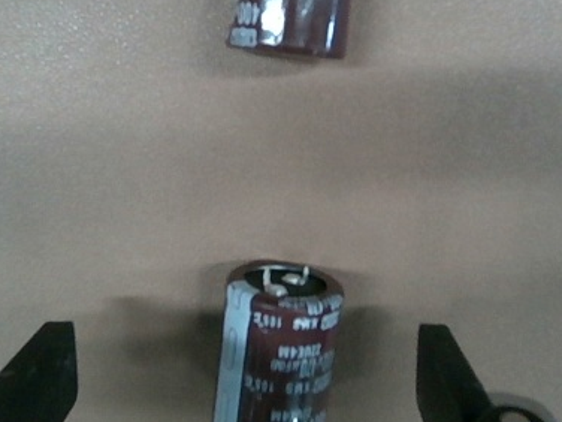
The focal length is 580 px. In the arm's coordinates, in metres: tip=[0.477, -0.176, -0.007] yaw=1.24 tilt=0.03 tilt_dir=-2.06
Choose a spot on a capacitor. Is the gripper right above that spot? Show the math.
Capacitor: at (278, 377)
Going straight down, the gripper lands at: (246, 355)
Gap right in the picture ≈ 0.010 m
Gap up in the picture ≈ 0.008 m, after correcting for the viewing angle (in raw pixels, the point is below the landing spot)
Picture right, in the arm's axes = (cos(yaw), sin(yaw)) = (cos(1.24), sin(1.24)) = (0.325, 0.946)
Picture up, in the arm's axes = (-sin(yaw), cos(yaw)) = (-0.946, 0.325)
Move = gap right × picture right + gap up × picture up = 0.010 × (0.325, 0.946) + 0.008 × (-0.946, 0.325) = (-0.004, 0.012) m
Target = tip + move = (0.477, -0.176) + (-0.004, 0.012) = (0.473, -0.164) m
Distance to move = √((-0.004)² + 0.012²) = 0.013 m
Lined up (within 0.02 m)? 0.013 < 0.02, so yes
